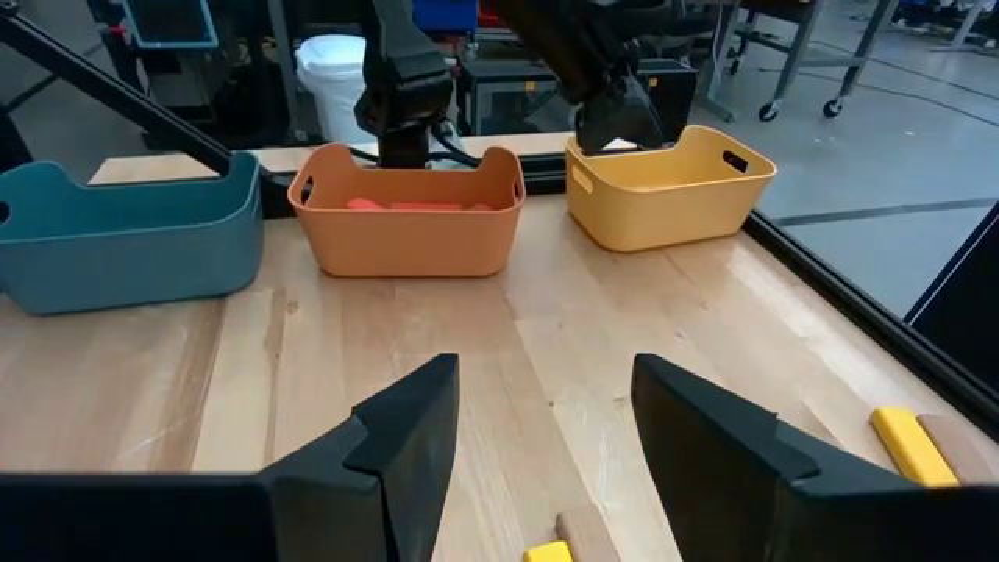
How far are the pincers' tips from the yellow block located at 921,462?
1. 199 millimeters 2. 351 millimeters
2
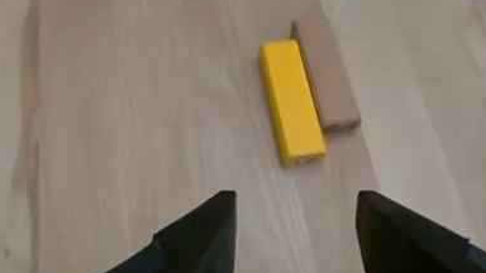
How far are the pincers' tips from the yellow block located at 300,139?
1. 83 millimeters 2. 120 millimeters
2
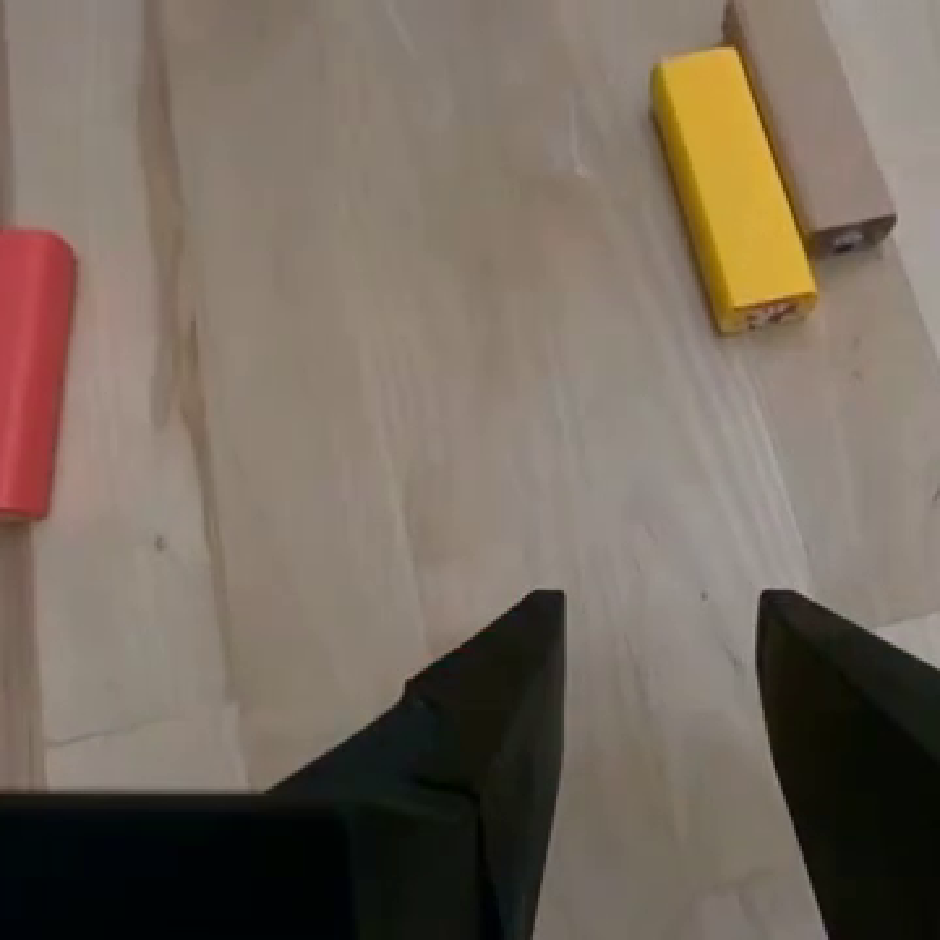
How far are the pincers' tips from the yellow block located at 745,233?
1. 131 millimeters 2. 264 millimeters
1
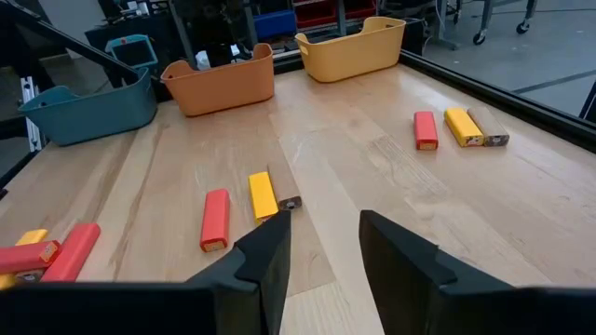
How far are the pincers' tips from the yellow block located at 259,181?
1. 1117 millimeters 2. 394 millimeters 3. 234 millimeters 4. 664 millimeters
3
